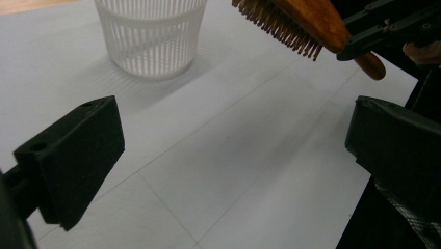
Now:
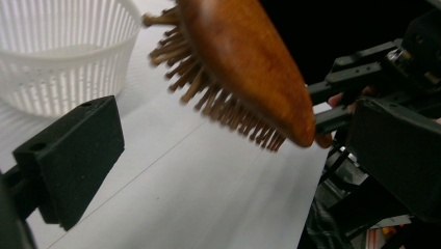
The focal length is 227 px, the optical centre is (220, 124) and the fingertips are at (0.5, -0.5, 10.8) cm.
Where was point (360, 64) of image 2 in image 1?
out of view
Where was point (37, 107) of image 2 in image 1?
[140, 69]
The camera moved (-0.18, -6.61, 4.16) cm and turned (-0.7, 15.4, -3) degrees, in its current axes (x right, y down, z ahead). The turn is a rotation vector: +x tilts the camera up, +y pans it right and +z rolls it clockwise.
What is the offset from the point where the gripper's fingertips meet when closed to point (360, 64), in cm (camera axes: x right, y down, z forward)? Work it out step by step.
Match in image 1: out of view, so can't triangulate
Depth by eye: about 20.5 cm
Right of the camera: about 12.8 cm
Down from the camera: about -5.5 cm
Offset = (right, down, depth) - fingertips = (12.8, -5.5, 20.5) - (0.5, -0.5, 10.8) = (12.3, -5.0, 9.7) cm
Between the fingers? no
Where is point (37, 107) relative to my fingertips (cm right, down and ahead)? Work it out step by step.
Match in image 1: (140, 69)
Lens distortion: small
Without the rotation = (140, 69) rotated by (0.7, -15.4, 3) degrees = (66, 51)
Parallax in y = 51 - 107 = -56 px
Pixels from centre = 51 - 124 = -73 px
Depth = (focal length * move down - pixels from centre * move ahead) / parallax = (227 * (-6.61) - (-73) * 4.16) / (-56) = (-1500.47 - (-303.68)) / (-56) = -1196.79 / (-56) = 21.4 cm
Right of the camera: about -17.5 cm
Down from the camera: about -1.7 cm
Offset = (right, down, depth) - fingertips = (-17.5, -1.7, 21.4) - (0.5, -0.5, 10.8) = (-18.0, -1.2, 10.6) cm
Between the fingers? no
